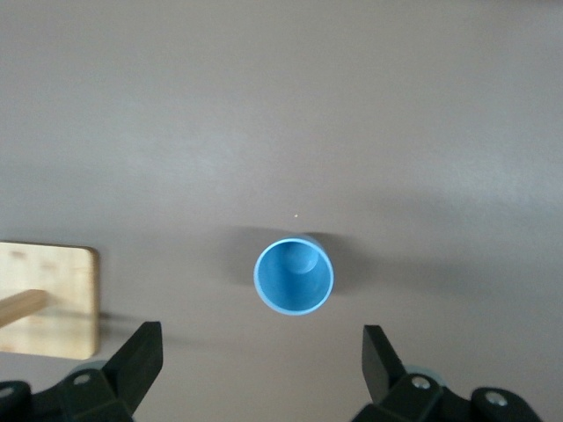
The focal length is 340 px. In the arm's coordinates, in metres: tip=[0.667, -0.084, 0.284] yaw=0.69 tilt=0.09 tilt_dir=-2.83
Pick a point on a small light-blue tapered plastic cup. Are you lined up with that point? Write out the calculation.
Small light-blue tapered plastic cup: pixel (294, 272)
Going straight down, the gripper lands at: (295, 251)
Gap right in the image ≈ -0.002 m
Gap up in the image ≈ -0.029 m
Image right, in the arm's axes = (cos(yaw), sin(yaw)) = (cos(0.69), sin(0.69)) = (0.771, 0.637)
Image up, in the arm's axes = (-sin(yaw), cos(yaw)) = (-0.637, 0.771)
Move = gap right × image right + gap up × image up = -0.002 × (0.771, 0.637) + (-0.029) × (-0.637, 0.771) = (0.017, -0.024) m
Target = tip + move = (0.667, -0.084) + (0.017, -0.024) = (0.684, -0.108) m
Length of the move = √(0.017² + (-0.024)²) = 0.029 m
Lined up (within 0.02 m)? 0.029 ≥ 0.02, so no
